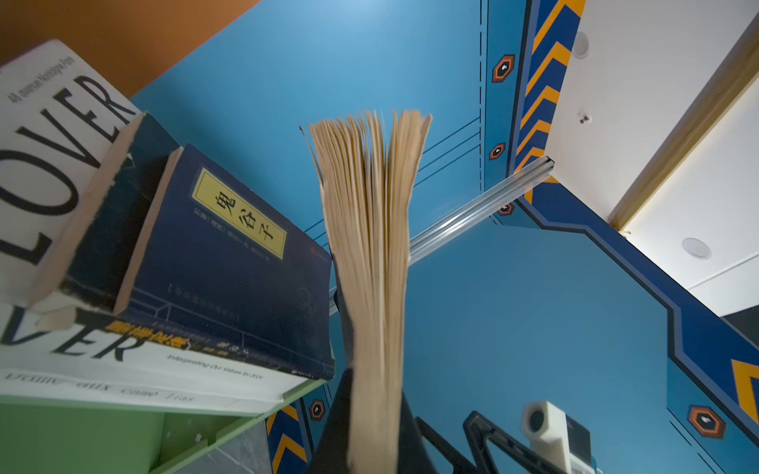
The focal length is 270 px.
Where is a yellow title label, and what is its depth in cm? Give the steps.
Pixel: (212, 193)
Edges: (197, 181), (283, 249)
Span in pixels = sqrt((283 - 197)**2 + (249 - 181)**2) = 110 px
True span ~ 8.9 cm
Depth = focal length * true span / span in pixels = 270 * 8.9 / 110 = 21.8 cm
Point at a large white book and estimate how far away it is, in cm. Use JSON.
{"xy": [64, 112], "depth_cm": 16.0}
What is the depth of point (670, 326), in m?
0.511
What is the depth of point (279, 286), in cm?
23.2
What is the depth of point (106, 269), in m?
0.123
